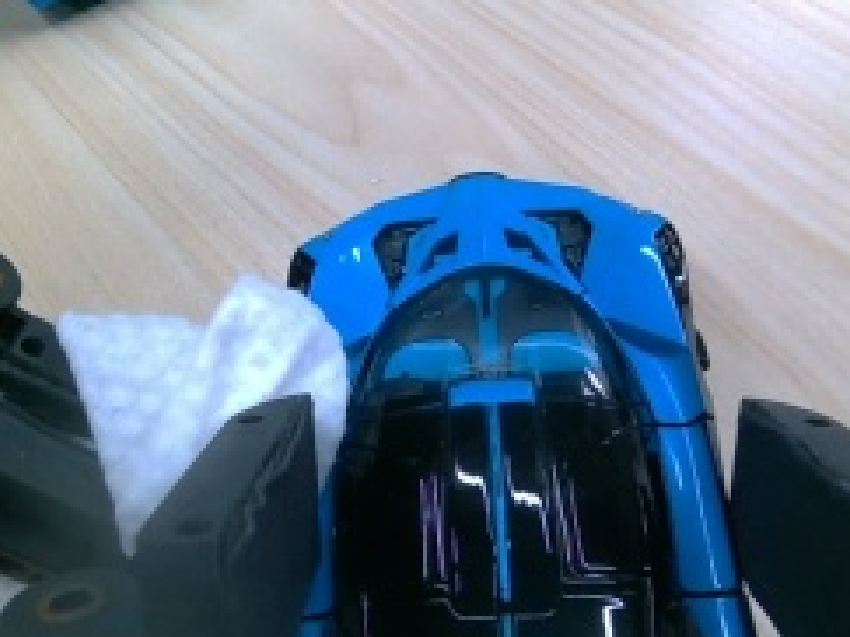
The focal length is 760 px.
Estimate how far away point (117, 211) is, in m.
0.172
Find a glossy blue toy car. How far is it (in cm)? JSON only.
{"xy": [526, 603], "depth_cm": 8.8}
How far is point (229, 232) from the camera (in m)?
0.167
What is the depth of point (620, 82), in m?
0.184
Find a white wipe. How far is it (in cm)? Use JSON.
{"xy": [173, 372], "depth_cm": 8.6}
